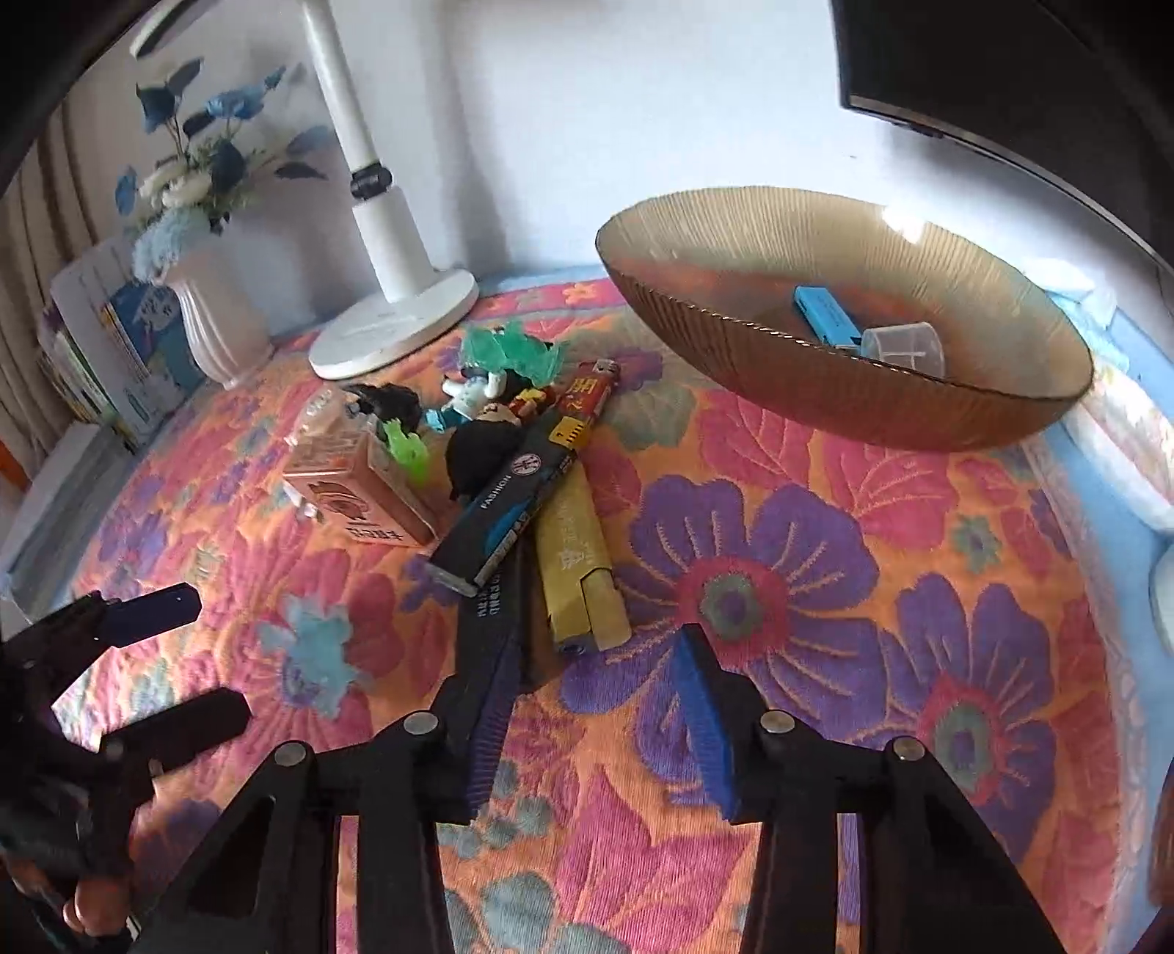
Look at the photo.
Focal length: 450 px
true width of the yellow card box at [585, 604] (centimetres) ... 2.3
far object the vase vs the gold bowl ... vase
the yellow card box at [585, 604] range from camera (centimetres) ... 13.7
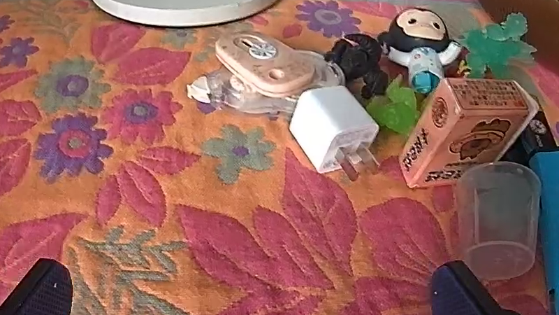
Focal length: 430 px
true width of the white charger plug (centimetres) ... 3.3
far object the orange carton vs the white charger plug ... white charger plug
